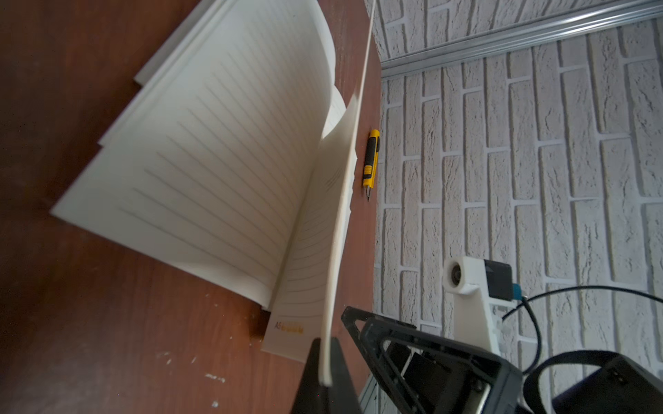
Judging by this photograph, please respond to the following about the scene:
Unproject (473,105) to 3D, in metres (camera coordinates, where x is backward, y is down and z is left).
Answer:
(-0.564, -0.247, -0.358)

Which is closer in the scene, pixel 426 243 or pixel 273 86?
pixel 273 86

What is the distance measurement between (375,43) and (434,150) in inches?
11.00

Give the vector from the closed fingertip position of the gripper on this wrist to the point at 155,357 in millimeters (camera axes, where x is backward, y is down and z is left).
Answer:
(-15, 14, 82)

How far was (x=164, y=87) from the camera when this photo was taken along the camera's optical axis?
0.11m

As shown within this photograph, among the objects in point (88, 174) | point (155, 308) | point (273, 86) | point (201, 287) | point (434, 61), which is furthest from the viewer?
point (434, 61)

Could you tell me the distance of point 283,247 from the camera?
0.639 feet

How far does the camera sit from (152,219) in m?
0.10

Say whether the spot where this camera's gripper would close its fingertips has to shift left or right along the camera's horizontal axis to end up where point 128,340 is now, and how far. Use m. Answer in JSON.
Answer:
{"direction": "left", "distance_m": 0.086}

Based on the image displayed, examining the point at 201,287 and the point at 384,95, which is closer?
the point at 201,287

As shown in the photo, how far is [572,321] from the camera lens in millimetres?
434

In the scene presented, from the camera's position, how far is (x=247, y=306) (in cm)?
16.7

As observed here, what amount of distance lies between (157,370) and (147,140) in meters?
0.10

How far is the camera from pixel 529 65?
20.91 inches

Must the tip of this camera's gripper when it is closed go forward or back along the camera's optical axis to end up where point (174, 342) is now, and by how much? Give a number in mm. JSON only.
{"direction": "forward", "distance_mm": 24}

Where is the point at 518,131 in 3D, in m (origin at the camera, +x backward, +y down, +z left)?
(-0.518, -0.172, -0.429)

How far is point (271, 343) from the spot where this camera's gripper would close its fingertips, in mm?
91

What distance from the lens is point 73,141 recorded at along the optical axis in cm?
8.5

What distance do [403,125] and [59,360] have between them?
2.236ft

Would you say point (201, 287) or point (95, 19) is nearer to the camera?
point (95, 19)

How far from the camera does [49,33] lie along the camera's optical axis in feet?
0.26

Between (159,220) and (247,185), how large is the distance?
0.194 feet

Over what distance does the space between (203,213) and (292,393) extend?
19.3 centimetres

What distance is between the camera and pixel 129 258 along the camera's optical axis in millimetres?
100

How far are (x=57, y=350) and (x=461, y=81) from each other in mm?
753

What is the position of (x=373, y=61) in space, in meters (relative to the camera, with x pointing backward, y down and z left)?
(-0.528, -0.324, -0.107)

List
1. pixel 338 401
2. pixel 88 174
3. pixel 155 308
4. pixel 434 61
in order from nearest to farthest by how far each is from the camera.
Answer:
pixel 338 401, pixel 88 174, pixel 155 308, pixel 434 61
